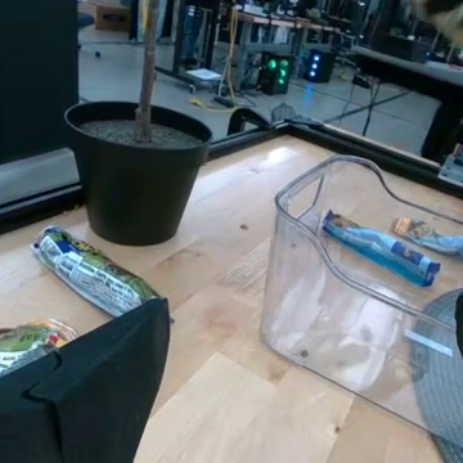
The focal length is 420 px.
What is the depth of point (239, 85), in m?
4.99
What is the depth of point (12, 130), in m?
2.17
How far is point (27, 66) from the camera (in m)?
2.13
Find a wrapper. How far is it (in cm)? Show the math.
Location: (368, 242)
Edge pixels: (325, 217), (433, 277)
Size in pixels = √((433 - 325)² + (277 - 217)²) = 124 px
True size ≈ 13.1 cm
Depth = focal length · true size / size in pixels = 420 · 13.1 / 124 = 44.4 cm
